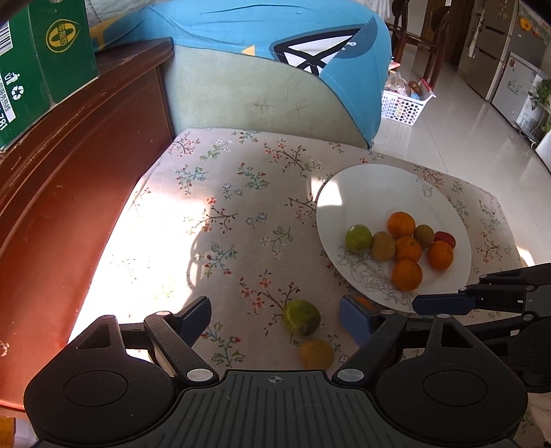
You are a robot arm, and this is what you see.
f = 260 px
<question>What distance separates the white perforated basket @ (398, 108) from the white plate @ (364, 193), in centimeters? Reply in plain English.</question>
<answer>The white perforated basket @ (398, 108) and the white plate @ (364, 193) sit about 103.6 cm from each other.</answer>
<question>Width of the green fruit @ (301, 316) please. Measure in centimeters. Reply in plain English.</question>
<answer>The estimated width of the green fruit @ (301, 316) is 3.2 cm.</answer>
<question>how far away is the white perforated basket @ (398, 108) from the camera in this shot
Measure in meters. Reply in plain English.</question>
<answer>From the lens, the white perforated basket @ (398, 108) is about 1.024 m away.</answer>
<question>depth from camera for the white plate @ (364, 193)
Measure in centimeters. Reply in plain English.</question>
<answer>In camera coordinates, the white plate @ (364, 193) has a depth of 30.5 cm.</answer>
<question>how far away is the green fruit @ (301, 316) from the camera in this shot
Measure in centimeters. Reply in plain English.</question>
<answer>Seen from the camera, the green fruit @ (301, 316) lies at a depth of 20.2 cm.</answer>
